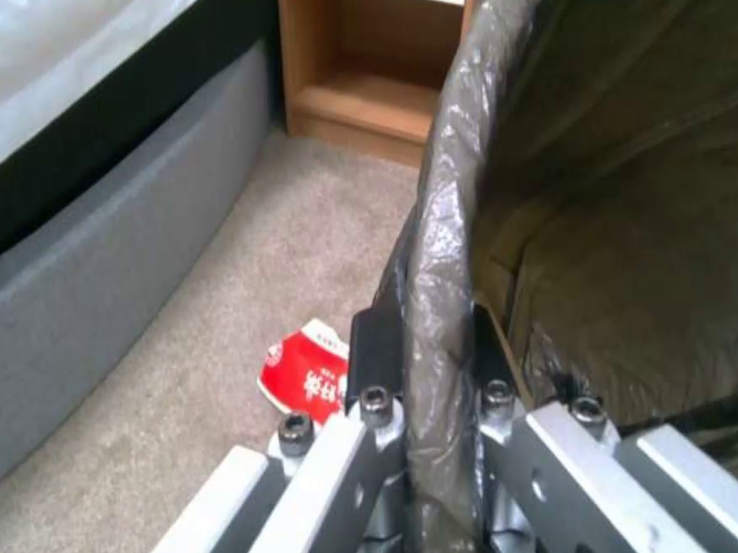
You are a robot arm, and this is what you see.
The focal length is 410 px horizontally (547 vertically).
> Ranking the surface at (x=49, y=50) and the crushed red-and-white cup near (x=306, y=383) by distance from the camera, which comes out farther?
the crushed red-and-white cup near (x=306, y=383)
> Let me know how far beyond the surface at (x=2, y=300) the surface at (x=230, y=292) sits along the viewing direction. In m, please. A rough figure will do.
0.27 meters
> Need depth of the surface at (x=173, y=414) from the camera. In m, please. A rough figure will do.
0.58 meters
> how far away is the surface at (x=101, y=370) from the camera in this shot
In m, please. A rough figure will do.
0.59 meters
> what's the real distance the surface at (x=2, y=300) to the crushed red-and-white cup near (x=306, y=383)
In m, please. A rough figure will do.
0.34 meters
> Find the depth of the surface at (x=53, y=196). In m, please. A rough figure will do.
0.49 meters
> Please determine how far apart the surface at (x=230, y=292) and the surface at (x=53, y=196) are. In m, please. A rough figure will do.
0.28 meters
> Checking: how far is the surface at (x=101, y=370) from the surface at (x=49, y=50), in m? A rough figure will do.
0.32 meters
